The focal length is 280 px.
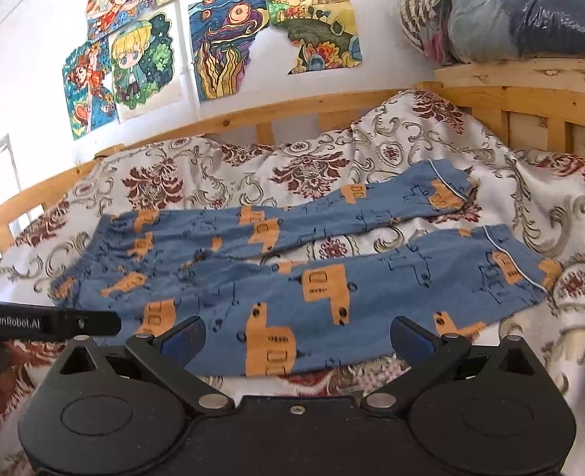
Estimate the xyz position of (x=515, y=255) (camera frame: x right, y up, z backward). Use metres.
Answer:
(0.234, -0.016, -0.233)

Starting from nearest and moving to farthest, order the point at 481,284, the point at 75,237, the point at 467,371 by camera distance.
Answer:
the point at 467,371
the point at 481,284
the point at 75,237

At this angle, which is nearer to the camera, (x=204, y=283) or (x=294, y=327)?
(x=294, y=327)

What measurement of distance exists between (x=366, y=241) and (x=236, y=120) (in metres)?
0.615

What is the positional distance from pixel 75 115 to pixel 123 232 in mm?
775

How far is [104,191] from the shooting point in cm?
54.1

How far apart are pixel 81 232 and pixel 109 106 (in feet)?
2.152

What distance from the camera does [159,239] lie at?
0.451m

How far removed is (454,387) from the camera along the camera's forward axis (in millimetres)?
53

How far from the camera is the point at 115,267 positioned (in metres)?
0.394

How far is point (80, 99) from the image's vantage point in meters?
0.769

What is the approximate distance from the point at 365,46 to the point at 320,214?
2.254 feet

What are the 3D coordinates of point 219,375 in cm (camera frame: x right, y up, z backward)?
(-6.2, -11.5, -21.5)

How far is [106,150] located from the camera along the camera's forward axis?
2.528ft

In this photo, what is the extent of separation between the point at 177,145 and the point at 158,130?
24.3 centimetres

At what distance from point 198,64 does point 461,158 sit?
80.0cm

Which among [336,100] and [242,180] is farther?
[336,100]

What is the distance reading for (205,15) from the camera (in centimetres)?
68.7

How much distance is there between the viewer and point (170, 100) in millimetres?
805

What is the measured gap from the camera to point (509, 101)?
1.356 feet

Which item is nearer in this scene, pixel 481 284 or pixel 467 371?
pixel 467 371

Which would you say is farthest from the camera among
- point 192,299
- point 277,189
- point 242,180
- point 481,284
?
point 242,180

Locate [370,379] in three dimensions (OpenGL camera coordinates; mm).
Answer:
(56, -101, -182)
